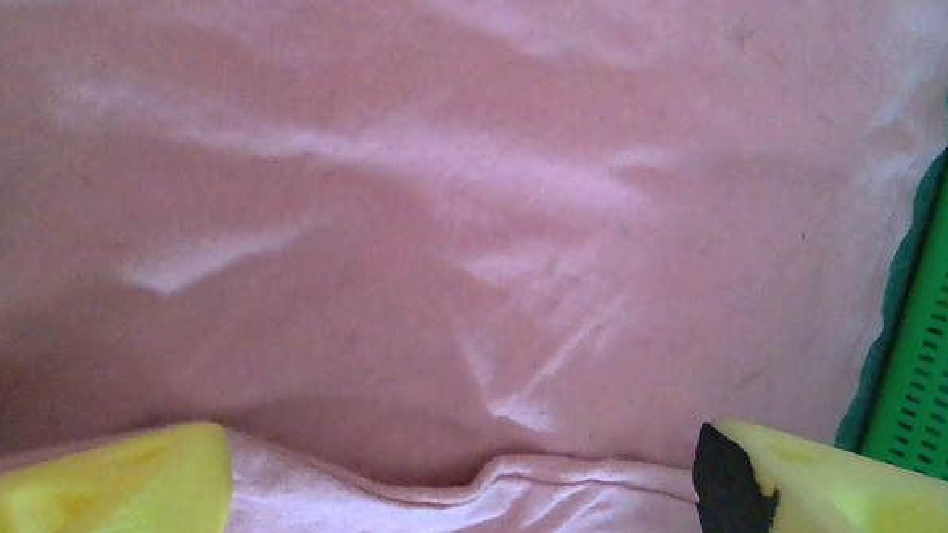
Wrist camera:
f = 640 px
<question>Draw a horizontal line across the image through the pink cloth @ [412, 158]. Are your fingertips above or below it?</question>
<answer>below</answer>
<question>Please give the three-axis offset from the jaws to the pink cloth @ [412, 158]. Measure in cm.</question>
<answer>1.1 cm to the left, 2.3 cm up, 6.4 cm forward</answer>
